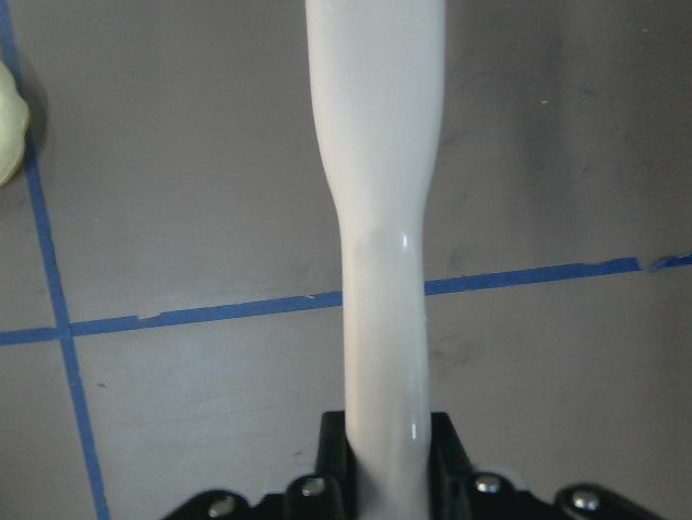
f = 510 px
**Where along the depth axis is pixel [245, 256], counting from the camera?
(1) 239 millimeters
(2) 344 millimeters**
2

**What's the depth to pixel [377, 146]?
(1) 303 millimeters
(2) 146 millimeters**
2

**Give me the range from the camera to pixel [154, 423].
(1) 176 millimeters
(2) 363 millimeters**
2

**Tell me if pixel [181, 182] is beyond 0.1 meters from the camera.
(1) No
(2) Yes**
2

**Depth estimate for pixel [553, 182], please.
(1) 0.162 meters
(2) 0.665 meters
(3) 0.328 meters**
3

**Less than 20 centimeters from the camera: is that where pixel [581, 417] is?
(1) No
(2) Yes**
1

